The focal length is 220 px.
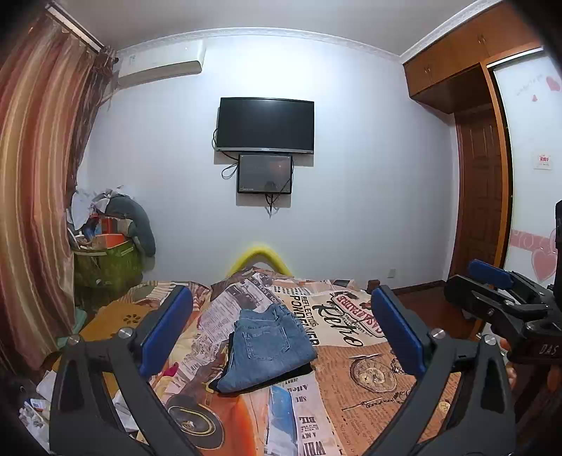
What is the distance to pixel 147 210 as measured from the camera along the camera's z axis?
5.018 feet

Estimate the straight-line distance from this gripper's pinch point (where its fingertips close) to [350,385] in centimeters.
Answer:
43.0

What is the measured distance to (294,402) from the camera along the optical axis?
321 millimetres

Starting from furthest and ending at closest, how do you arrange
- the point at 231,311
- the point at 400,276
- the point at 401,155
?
the point at 400,276
the point at 401,155
the point at 231,311

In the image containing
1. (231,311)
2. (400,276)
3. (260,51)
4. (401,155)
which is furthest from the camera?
(400,276)

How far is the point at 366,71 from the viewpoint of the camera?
1553 mm

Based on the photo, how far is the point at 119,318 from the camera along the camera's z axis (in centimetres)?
62.5

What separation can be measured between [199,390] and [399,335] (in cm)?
49.6

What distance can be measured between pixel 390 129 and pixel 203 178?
168.6cm

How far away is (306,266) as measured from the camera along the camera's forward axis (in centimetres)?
175.5

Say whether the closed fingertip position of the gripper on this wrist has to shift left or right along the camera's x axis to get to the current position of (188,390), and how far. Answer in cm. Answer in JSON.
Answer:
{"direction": "left", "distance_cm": 21.7}

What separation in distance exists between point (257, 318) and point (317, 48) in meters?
2.154

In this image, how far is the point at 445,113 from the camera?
1700 millimetres

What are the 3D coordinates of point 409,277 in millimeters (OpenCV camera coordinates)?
(1339, 524, 1933)

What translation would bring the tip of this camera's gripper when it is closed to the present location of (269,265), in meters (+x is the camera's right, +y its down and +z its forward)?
(-0.094, 0.270, 1.562)

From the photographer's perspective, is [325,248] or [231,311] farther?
[325,248]

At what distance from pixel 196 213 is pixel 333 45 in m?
2.015

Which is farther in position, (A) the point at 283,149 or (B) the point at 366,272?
(B) the point at 366,272

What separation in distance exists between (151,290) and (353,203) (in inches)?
62.54

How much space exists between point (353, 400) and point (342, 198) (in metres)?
1.546

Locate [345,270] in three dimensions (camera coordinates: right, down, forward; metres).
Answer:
(0.560, 0.383, 1.809)

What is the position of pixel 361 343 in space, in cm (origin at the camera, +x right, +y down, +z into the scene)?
(24.2, 35.2, 55.4)

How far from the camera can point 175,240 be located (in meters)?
1.594

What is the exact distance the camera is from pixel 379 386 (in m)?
0.367

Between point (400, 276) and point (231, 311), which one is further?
point (400, 276)

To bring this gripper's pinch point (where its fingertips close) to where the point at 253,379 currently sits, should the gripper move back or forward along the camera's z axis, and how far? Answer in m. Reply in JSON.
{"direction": "forward", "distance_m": 0.261}

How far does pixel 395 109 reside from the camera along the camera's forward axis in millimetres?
1641
